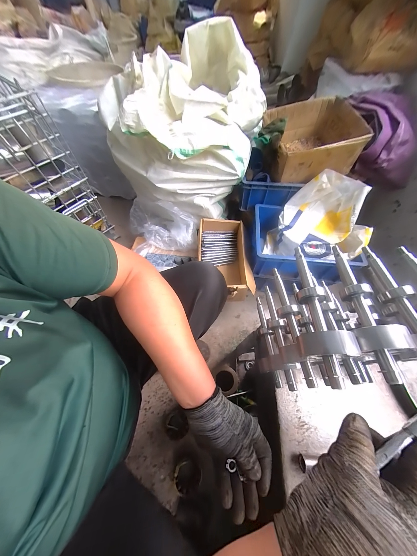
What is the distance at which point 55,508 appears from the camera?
0.656 feet

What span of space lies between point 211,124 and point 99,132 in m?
0.63

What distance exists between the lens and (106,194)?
1.20 metres

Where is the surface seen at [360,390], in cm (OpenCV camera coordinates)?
(26.9, 19.9, 32.2)

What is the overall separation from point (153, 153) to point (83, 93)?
65.9 centimetres

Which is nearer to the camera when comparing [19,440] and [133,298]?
[19,440]

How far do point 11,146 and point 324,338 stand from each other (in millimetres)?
858

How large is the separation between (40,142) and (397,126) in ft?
3.93

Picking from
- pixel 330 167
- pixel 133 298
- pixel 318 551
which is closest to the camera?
pixel 318 551

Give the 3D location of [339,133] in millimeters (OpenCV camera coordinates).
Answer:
(517, -572, 717)

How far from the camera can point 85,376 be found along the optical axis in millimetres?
248

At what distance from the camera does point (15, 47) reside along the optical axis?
1.03 meters

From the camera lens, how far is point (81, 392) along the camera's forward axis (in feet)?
0.78

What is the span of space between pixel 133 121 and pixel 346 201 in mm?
807

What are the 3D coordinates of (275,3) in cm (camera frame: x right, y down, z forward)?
(45.4, -185.7, 122.9)

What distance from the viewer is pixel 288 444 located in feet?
0.94

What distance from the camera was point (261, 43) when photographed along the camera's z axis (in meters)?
1.21

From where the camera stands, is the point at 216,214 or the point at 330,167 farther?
the point at 216,214

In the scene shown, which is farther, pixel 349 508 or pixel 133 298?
pixel 133 298

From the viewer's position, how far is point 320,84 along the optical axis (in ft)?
3.07

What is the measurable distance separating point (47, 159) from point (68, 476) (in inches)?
32.31

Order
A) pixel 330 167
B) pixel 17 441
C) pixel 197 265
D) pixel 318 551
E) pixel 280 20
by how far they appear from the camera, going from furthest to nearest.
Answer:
pixel 280 20, pixel 330 167, pixel 197 265, pixel 17 441, pixel 318 551

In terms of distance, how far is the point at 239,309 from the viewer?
854 mm
